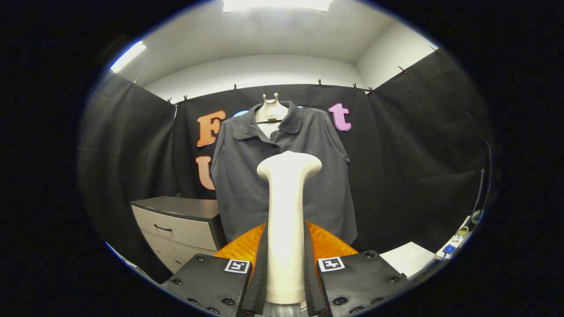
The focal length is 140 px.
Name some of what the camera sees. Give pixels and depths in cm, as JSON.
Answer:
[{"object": "dark polo shirt", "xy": [246, 176], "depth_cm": 42.9}]

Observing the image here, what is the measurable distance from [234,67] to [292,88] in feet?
3.96

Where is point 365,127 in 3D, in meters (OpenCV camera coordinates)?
(0.699, -0.371, 1.077)

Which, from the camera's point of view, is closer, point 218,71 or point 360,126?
point 360,126

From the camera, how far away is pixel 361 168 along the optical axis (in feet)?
3.36

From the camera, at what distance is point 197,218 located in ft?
1.29

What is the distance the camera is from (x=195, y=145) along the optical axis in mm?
1052

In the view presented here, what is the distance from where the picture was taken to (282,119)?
1.576 ft

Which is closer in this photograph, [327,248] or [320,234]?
[327,248]

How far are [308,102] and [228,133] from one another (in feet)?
2.97

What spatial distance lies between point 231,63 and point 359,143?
2.17 m

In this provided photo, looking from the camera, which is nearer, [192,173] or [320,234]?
[320,234]

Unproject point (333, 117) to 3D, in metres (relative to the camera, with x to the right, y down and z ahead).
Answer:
(0.395, -0.440, 1.088)

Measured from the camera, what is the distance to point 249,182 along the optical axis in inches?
16.72

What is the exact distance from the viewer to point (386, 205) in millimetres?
945

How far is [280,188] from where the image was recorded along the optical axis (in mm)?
144

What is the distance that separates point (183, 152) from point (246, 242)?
1313mm

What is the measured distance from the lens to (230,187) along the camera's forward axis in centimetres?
42.1
